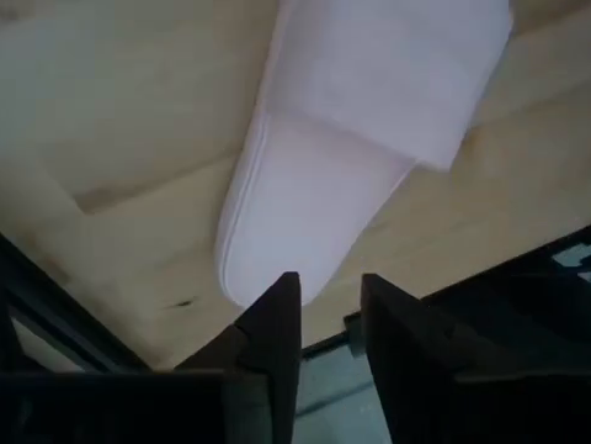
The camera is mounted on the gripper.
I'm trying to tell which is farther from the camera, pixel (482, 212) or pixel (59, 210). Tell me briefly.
Pixel (482, 212), by depth.
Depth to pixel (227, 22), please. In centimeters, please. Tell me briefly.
It's about 18.5 cm away.
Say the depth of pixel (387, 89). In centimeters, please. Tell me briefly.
Roughly 21.2 cm.
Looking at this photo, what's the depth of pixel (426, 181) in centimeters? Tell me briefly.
About 28.2 cm.
